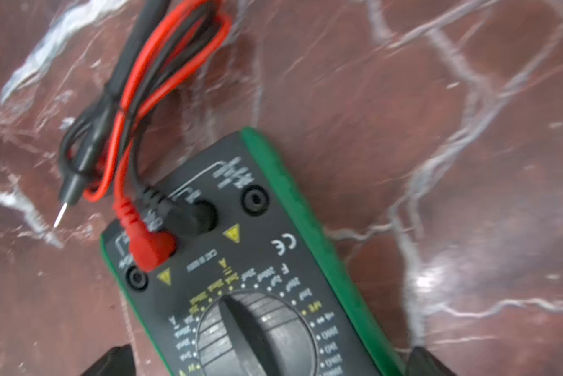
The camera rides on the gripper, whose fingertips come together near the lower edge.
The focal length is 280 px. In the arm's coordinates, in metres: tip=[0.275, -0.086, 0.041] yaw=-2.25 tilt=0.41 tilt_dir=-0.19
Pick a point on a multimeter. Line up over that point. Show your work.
Multimeter: at (262, 300)
Spot straight below the gripper: (267, 358)
Gap right in the picture ≈ -0.003 m
Gap up in the picture ≈ 0.018 m
Picture right, in the arm's axes = (cos(yaw), sin(yaw)) = (cos(-2.25), sin(-2.25)) = (-0.628, -0.778)
Picture up, in the arm's axes = (-sin(yaw), cos(yaw)) = (0.778, -0.628)
Move = gap right · picture right + gap up · picture up = -0.003 · (-0.628, -0.778) + 0.018 · (0.778, -0.628) = (0.016, -0.009) m
Target = tip + move = (0.275, -0.086) + (0.016, -0.009) = (0.291, -0.095) m
Distance to move = √(0.016² + (-0.009)²) = 0.018 m
Lined up already (within 0.02 m)? 0.018 < 0.02, so yes
